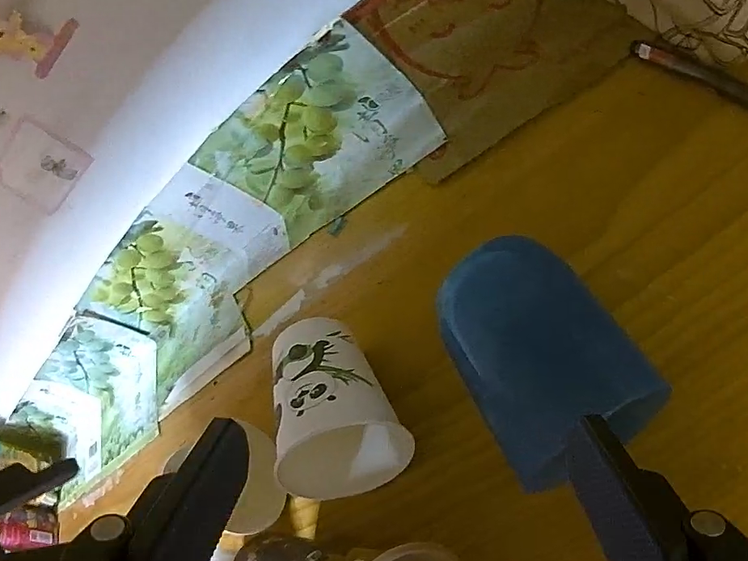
To grab the white panda-print cup located at x=332, y=406 from the side while staying clear of the blue cup located at x=544, y=358, approach from its left or right side, camera's view? Answer: Left.
If this image were rotated 180 degrees, on which side of the white panda-print cup located at x=332, y=406 would the blue cup located at x=544, y=358 be, left or right? Answer: Left.
